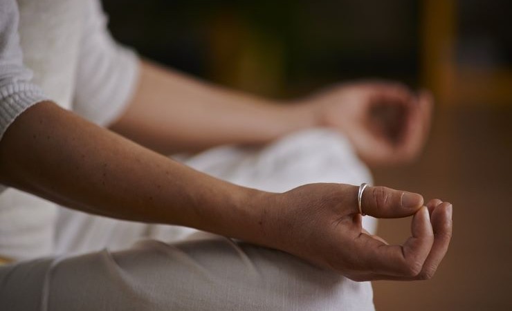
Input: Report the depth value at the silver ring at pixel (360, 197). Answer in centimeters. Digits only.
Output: 64.9
